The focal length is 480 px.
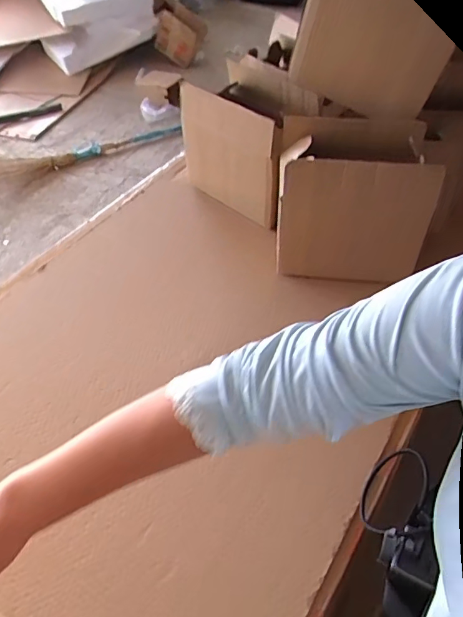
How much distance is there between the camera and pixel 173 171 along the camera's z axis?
1091 millimetres

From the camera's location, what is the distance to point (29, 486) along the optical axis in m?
0.364

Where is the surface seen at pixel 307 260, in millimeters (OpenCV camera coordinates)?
(129, -82, 810)

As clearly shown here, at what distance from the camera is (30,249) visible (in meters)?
2.055

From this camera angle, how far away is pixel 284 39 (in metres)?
1.065

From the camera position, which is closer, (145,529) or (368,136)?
(145,529)

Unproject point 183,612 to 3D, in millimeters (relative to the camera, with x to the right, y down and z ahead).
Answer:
(-52, 326, 510)

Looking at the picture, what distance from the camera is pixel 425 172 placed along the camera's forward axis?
0.677 meters

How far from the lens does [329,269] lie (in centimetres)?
82.4

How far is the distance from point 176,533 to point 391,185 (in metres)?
0.553

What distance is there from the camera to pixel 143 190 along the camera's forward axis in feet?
3.410

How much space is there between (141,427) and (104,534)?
10.75 inches

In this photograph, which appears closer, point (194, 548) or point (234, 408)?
point (234, 408)

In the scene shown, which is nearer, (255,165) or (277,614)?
(277,614)

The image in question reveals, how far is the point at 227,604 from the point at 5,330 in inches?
21.41

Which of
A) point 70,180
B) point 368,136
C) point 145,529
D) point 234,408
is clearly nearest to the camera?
point 234,408

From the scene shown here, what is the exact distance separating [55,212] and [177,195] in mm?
1522

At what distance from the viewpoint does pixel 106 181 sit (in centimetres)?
253.8

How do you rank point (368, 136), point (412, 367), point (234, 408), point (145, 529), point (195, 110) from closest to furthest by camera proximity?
1. point (412, 367)
2. point (234, 408)
3. point (145, 529)
4. point (368, 136)
5. point (195, 110)

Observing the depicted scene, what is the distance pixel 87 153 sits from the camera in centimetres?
267.0

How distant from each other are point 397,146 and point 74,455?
0.675m

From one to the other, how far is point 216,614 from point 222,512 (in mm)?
105

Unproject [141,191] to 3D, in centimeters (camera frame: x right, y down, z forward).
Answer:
(-19.6, -25.6, 103.8)
